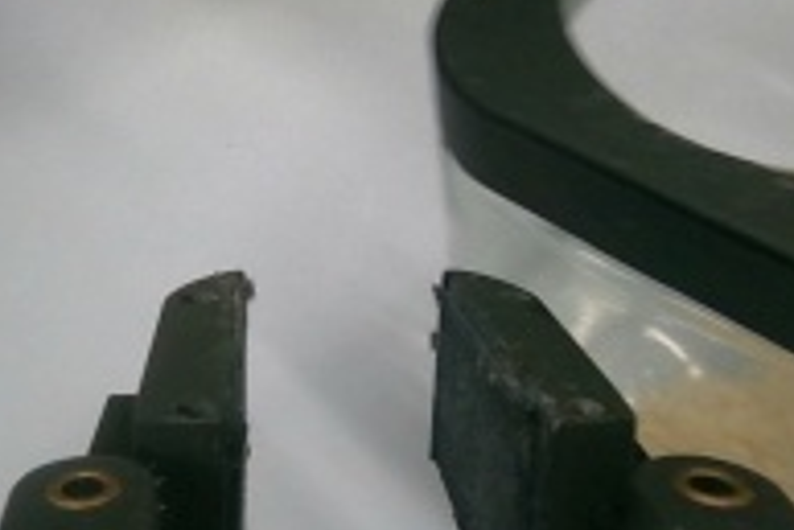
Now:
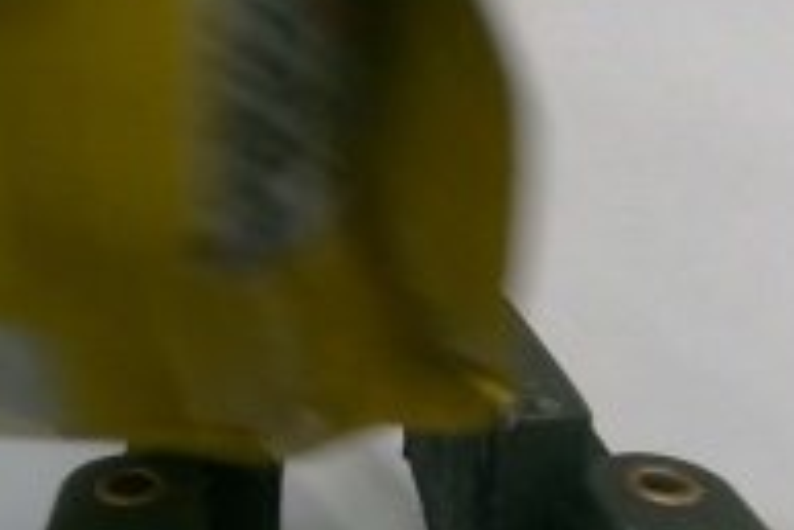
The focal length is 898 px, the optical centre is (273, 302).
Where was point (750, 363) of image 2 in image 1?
hidden
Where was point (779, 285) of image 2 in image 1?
out of view
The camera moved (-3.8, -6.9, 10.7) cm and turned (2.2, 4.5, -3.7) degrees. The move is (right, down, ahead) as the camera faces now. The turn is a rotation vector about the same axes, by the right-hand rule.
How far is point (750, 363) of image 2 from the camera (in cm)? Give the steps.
Match in image 1: hidden, so can't triangulate
Depth by eye ≈ 12.5 cm
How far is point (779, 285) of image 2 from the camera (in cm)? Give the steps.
Match in image 1: out of view, so can't triangulate
Depth by eye ≈ 13.2 cm
